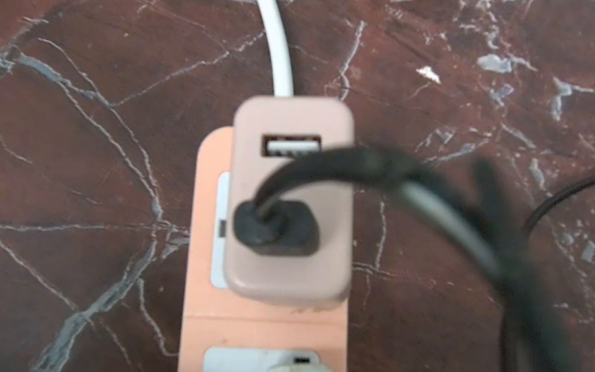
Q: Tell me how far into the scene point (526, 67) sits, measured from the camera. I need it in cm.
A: roughly 16.9 cm
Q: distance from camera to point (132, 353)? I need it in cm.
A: roughly 15.9 cm
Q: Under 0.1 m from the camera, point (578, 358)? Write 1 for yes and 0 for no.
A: 0
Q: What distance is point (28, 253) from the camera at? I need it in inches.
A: roughly 6.8 in
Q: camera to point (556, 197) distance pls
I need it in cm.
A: roughly 14.7 cm
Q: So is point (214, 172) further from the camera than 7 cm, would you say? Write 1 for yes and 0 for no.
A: 1
